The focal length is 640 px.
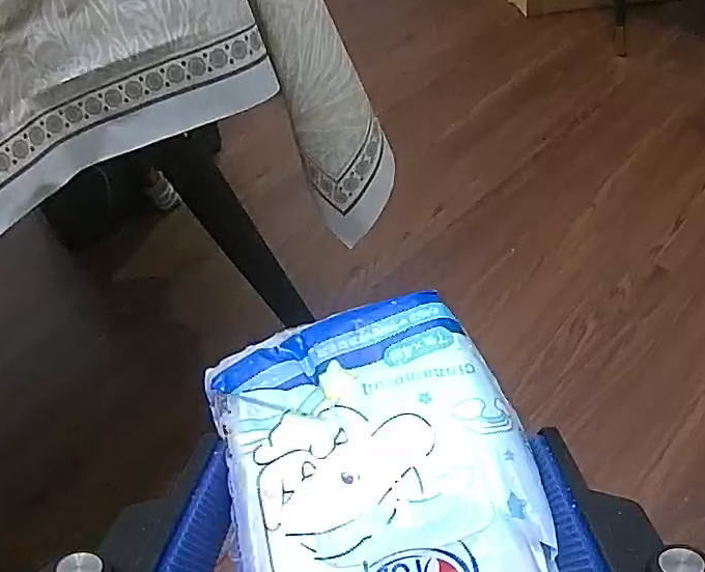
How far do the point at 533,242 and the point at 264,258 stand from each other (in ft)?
1.384

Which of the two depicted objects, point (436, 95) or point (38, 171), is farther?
point (436, 95)

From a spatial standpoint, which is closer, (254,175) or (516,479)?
(516,479)

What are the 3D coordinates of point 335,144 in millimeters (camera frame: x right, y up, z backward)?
(-13, 100, -446)

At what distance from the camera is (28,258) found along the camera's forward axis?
3.648 ft

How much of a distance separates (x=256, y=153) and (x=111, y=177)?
28.0cm

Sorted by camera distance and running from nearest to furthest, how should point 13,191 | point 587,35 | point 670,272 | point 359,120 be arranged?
point 13,191 → point 359,120 → point 670,272 → point 587,35

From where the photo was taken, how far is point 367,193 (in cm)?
47.3

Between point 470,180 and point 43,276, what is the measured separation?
76.6 cm

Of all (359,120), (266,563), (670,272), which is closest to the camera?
(266,563)

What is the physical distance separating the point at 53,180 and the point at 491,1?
137.3cm

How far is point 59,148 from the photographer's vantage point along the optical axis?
366 mm

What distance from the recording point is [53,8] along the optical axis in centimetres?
31.3

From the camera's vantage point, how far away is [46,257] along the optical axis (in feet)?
3.601

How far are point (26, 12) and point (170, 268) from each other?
0.706 m

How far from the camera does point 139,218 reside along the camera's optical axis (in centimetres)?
110.5

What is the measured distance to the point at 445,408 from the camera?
0.113 metres

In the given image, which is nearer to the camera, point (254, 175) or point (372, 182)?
point (372, 182)

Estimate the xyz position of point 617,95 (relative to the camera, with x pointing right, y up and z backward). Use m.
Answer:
(0.490, 0.354, -1.074)

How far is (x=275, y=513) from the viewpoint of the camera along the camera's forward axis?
106 mm

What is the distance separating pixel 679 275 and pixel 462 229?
319 mm

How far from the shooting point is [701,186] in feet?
2.870

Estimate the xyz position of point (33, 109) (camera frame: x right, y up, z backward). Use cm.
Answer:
(-19.5, 10.6, -34.3)
